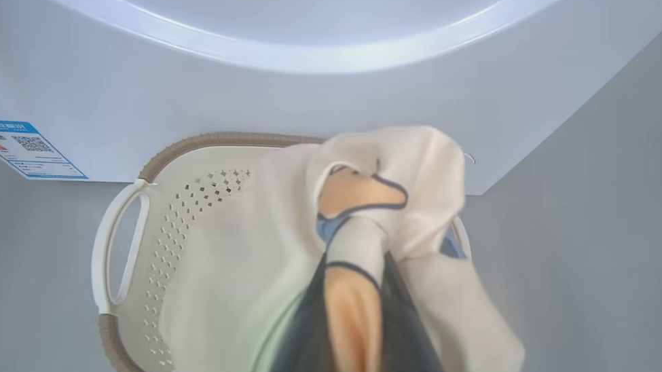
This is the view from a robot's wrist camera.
[INFO] pixel 159,40 vs pixel 485,262 closest: Pixel 159,40
[INFO] pixel 60,286 depth (from camera): 39.0cm
[INFO] depth of pixel 64,202: 42.8cm
[INFO] farther item, pixel 347,116 vs pixel 613,346: Pixel 613,346
[INFO] pixel 199,79 distance from viewpoint: 27.5cm
